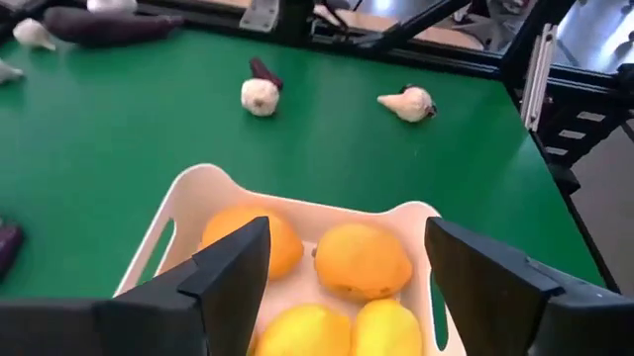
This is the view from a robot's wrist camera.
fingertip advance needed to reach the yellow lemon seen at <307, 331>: 0.059 m
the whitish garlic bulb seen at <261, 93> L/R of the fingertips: Left
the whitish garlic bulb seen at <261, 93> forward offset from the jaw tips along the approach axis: 0.290 m
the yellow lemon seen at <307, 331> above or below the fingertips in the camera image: Below
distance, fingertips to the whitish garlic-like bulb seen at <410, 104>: 0.344 m
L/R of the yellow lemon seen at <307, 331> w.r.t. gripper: Left
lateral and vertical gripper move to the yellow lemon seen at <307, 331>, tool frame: 0.018 m left, 0.101 m down
